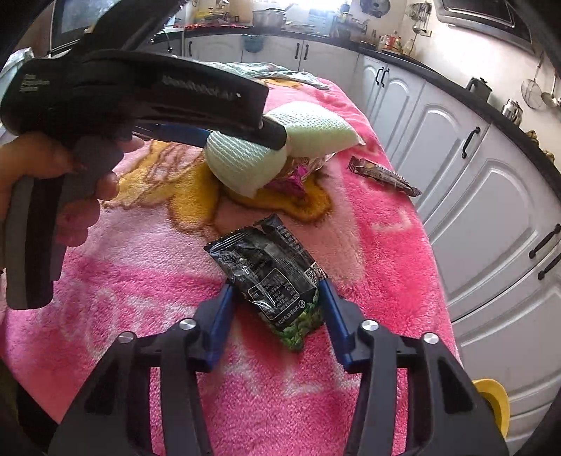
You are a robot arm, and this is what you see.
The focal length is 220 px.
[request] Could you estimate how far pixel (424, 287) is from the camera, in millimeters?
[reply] Looks like 128 millimeters.
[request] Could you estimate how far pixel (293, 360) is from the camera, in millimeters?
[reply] Looks like 100 millimeters.
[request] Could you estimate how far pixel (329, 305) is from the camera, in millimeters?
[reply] Looks like 98 millimeters.
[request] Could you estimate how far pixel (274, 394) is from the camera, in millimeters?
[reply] Looks like 87 millimeters.
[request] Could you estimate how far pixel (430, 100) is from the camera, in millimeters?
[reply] Looks like 587 millimeters.
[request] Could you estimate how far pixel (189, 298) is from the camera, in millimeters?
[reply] Looks like 113 millimeters.
